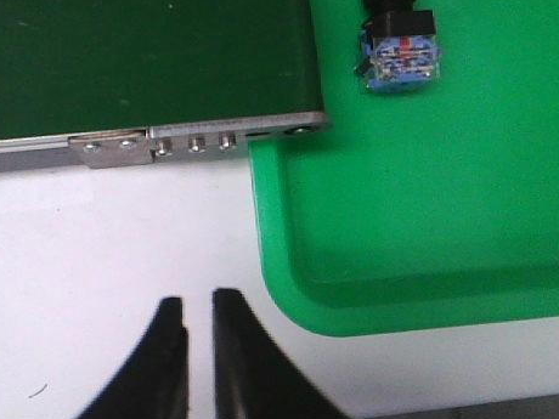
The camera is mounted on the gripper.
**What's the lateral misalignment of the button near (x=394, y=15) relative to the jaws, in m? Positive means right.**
0.098

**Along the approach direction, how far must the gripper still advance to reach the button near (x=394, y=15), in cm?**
20.9

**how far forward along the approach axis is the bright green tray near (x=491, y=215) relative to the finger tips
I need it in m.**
0.182

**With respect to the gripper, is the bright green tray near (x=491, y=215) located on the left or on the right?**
right

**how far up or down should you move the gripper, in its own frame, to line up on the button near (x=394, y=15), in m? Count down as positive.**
-0.042

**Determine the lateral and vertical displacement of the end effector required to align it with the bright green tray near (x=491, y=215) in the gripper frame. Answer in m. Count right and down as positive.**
[0.150, 0.056]

